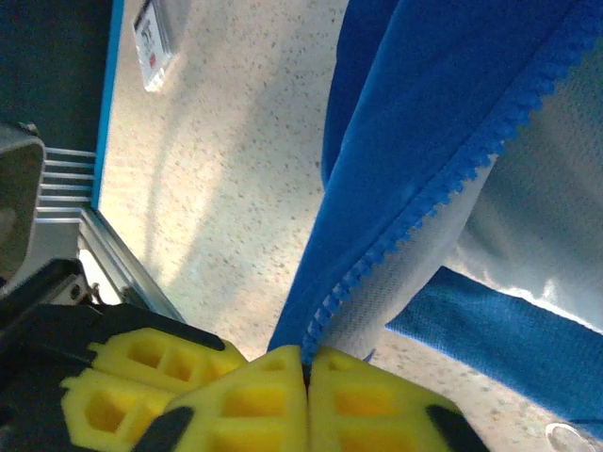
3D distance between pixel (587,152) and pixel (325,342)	0.122 m
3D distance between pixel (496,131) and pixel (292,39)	0.209 m
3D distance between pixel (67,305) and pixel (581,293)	0.178 m
